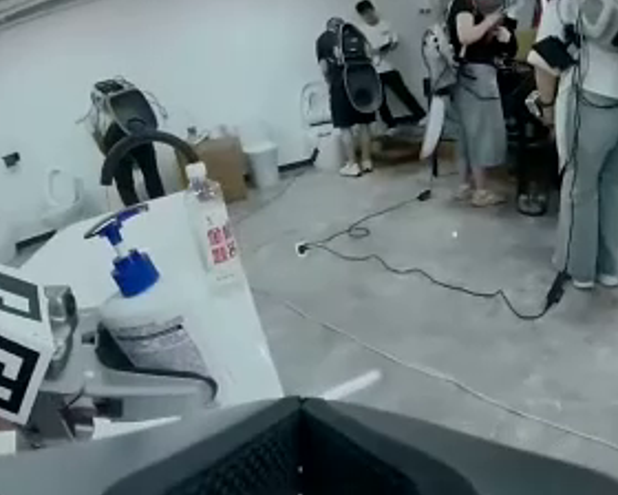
<question>is pixel <572, 140> nearer to camera compared to the bottle near <140, 312>
True or false?</question>
<answer>false</answer>
<question>Which of pixel <321, 224> and pixel <243, 25> is at the greater distance from the camera? Reply in plain English.</question>
<answer>Of pixel <321, 224> and pixel <243, 25>, the more distant from the viewpoint is pixel <243, 25>.</answer>
<question>Give the depth of pixel <453, 233> relative to the camera. Report lengths in metres. A rough figure will do. Reply in plain English.</question>
<answer>The range from the camera to pixel <453, 233> is 1.8 meters.</answer>
<question>depth check: pixel <73, 149> vs pixel <502, 211>, which is farther
Reply in plain English.</question>
<answer>Of pixel <73, 149> and pixel <502, 211>, the camera is farther from pixel <73, 149>.</answer>
<question>I want to know how far pixel <316, 241> is from the camera. Report lengths in metres. A rough figure will do. Reply in plain English.</question>
<answer>The camera sees pixel <316, 241> at a depth of 2.1 meters.</answer>
<question>Pixel <73, 149> to the bottle near <140, 312>, how far (metres)? A rough figure will do. Reply in plain English.</question>
<answer>The distance from pixel <73, 149> to the bottle near <140, 312> is 4.0 meters.</answer>
<question>Any idea how far pixel <453, 233> is from pixel <243, 25> (metres)? A rough figure will do. Reply in plain English.</question>
<answer>Measured in 3D, the distance from pixel <453, 233> to pixel <243, 25> is 3.1 meters.</answer>
